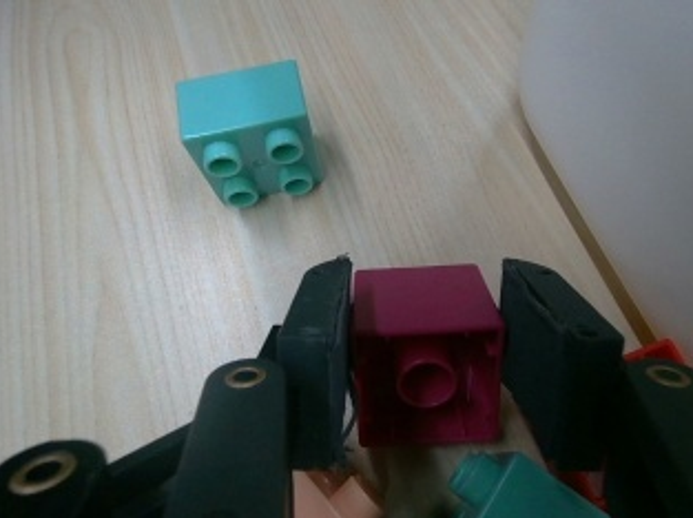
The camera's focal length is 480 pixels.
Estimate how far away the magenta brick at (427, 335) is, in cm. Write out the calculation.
Actual size ≈ 3.5 cm
Opposite edges: (425, 265), (431, 445)
Size in pixels = √((431 − 425)² + (445 − 265)²) = 180 px
Depth = focal length × actual size / size in pixels = 480 × 3.5 / 180 = 9.3 cm
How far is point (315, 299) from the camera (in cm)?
8.2
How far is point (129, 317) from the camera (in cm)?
13.2
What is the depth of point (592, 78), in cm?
10.2
